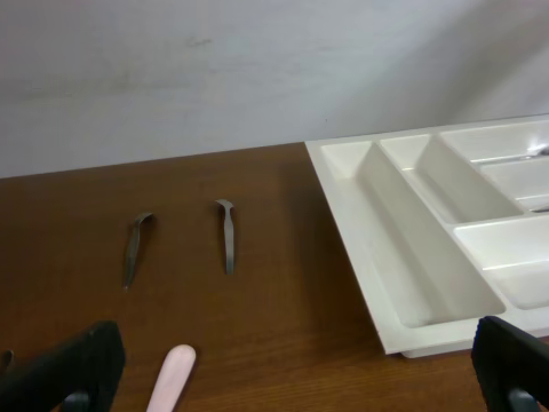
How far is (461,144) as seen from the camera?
1.616 ft

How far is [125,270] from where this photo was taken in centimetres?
38.7

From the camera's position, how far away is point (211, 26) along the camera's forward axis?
531 millimetres

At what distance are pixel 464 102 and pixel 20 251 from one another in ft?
2.22

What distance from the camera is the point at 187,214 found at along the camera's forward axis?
465 mm

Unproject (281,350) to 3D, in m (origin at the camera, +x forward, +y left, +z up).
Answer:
(0.286, -0.006, -0.112)

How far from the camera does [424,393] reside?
24.3cm

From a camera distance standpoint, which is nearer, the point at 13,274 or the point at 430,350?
the point at 430,350

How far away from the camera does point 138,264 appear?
393 millimetres

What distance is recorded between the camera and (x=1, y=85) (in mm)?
546

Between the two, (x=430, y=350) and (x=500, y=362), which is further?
(x=430, y=350)

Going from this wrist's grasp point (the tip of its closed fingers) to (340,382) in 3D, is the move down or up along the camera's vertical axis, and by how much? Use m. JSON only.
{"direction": "down", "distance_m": 0.090}

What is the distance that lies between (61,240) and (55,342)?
0.525 ft

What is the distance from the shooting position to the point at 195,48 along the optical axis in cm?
54.2

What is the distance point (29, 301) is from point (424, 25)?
2.022 feet

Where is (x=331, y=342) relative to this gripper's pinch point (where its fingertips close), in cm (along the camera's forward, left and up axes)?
(19.1, -3.8, -7.3)

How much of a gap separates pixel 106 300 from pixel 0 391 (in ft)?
1.04

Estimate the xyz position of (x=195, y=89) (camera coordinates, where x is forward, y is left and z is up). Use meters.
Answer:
(0.570, 0.119, 0.175)

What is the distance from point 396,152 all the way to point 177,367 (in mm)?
373

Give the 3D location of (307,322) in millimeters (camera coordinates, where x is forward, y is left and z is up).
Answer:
(306, -27, -96)

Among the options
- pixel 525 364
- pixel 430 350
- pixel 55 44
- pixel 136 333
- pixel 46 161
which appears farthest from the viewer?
pixel 46 161

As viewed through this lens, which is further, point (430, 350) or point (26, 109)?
point (26, 109)

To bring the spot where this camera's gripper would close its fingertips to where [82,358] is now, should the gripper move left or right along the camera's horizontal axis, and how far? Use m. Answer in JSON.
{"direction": "left", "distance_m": 0.047}

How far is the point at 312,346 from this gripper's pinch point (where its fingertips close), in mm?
206

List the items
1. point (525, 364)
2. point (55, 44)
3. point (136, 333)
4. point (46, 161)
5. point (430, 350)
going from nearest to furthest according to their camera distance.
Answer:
point (525, 364) < point (430, 350) < point (136, 333) < point (55, 44) < point (46, 161)

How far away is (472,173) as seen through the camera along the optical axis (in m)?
0.40

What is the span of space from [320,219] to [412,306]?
0.491 feet
